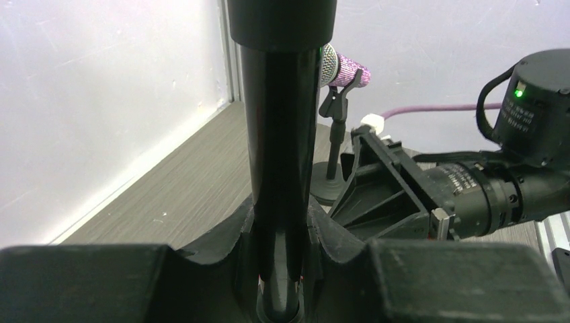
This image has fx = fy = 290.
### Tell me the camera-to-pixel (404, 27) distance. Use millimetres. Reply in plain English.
Pixel (404, 27) sits 544mm from the camera.

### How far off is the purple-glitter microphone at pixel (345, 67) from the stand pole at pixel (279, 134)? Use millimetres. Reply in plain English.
The estimated distance from the purple-glitter microphone at pixel (345, 67) to the stand pole at pixel (279, 134) is 313mm.

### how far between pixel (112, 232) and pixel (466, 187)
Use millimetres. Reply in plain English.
Straight-line distance, pixel (112, 232) to pixel (466, 187): 503mm.

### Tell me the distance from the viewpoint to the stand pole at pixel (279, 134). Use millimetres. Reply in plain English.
From the viewpoint of this photo, the stand pole at pixel (279, 134) is 73mm away.

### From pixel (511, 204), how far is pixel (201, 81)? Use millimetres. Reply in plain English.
The Euclidean distance from pixel (511, 204) to pixel (201, 81) measures 643mm.

